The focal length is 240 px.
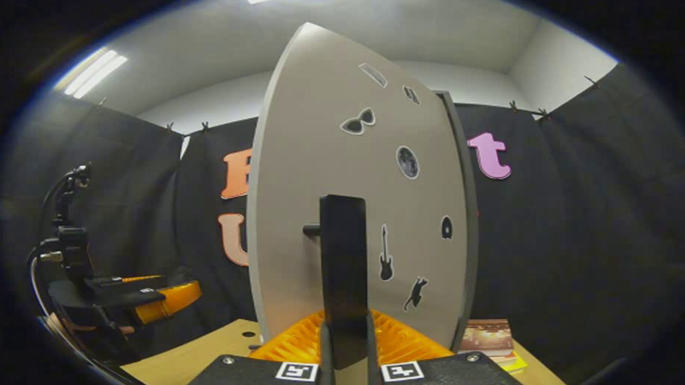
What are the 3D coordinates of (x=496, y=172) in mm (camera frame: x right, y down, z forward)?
(720, -131, 943)

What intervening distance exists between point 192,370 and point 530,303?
1.289 meters

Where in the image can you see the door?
(317, 169)

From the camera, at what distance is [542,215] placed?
2.643 ft

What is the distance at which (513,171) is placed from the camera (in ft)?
3.008

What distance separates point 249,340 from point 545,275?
1248 millimetres

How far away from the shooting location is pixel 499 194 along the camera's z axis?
2.949 feet

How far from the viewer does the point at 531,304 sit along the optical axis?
67.8cm

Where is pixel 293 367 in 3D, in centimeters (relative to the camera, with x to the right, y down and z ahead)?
(-1.6, 6.2, 5.4)

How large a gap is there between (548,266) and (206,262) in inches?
58.09

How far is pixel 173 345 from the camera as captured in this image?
583mm

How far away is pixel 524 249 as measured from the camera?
0.781 metres

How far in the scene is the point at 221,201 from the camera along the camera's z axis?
2.764ft

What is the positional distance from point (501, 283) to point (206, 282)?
1217 millimetres

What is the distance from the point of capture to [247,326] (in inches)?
27.64

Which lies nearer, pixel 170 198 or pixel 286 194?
pixel 286 194

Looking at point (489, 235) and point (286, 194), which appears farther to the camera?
point (489, 235)
